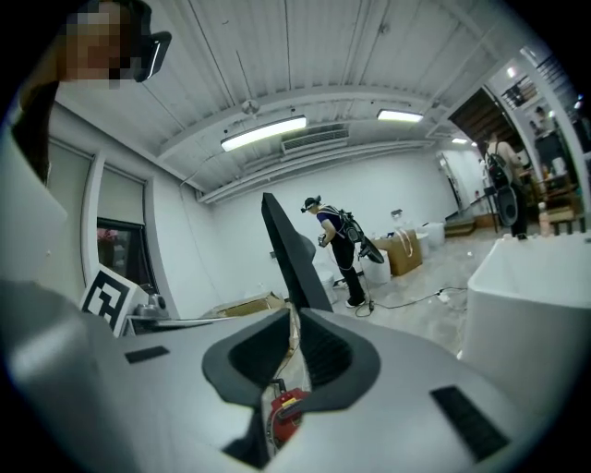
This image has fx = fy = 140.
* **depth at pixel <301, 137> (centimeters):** 203.7
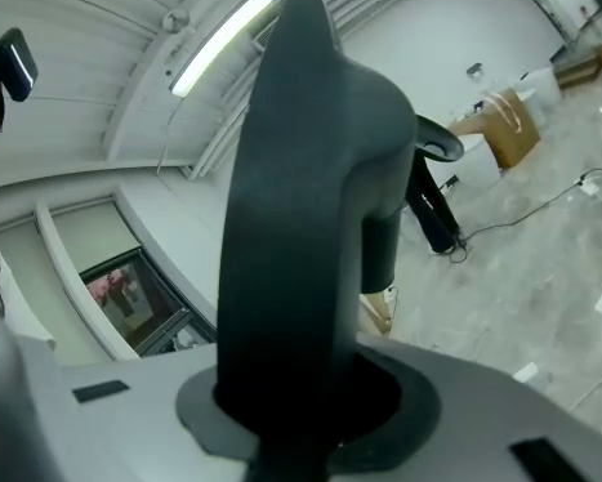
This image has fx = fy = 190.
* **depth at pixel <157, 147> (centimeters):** 191.5
